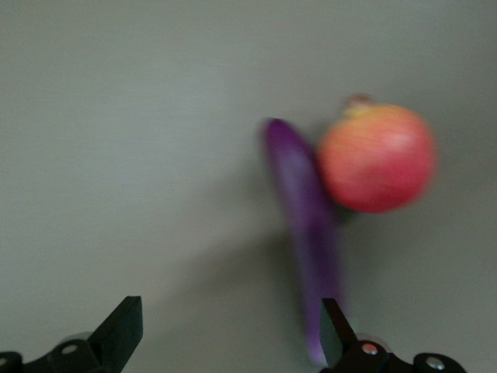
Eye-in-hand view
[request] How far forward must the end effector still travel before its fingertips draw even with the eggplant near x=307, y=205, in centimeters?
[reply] It's 6.2 cm.
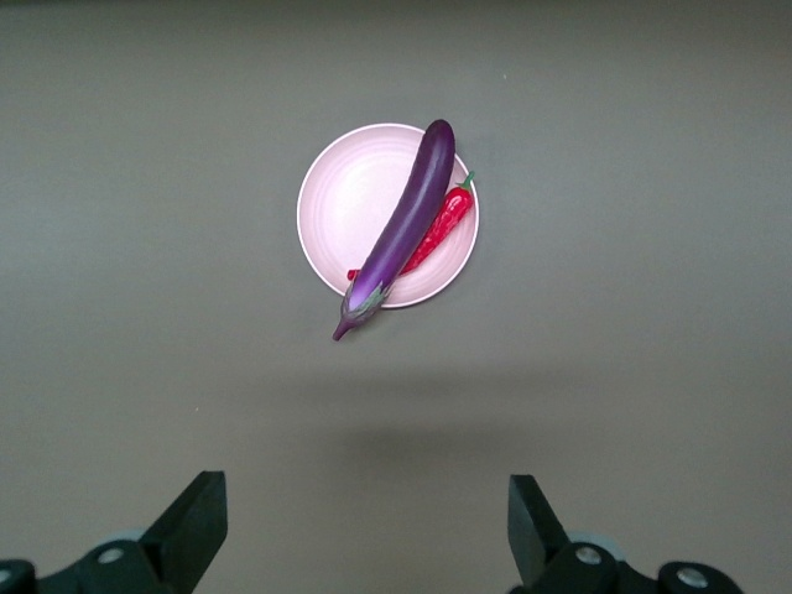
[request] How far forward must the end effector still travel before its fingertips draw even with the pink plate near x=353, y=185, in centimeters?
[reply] It's 38.2 cm.
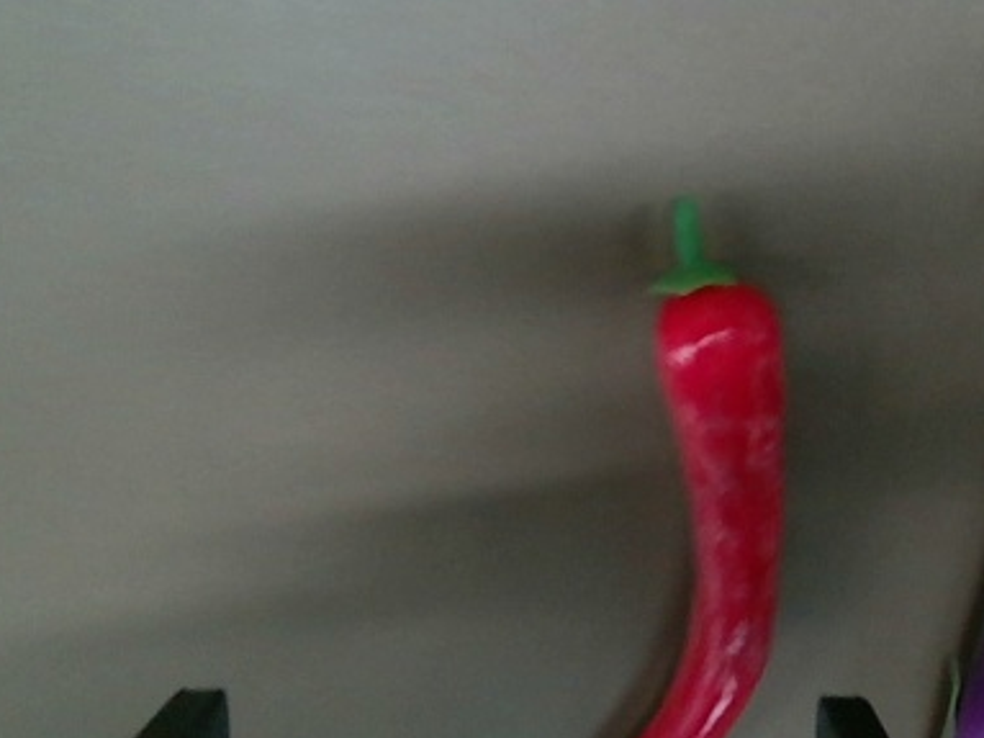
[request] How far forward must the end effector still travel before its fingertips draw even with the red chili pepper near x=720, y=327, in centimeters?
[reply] It's 7.0 cm.
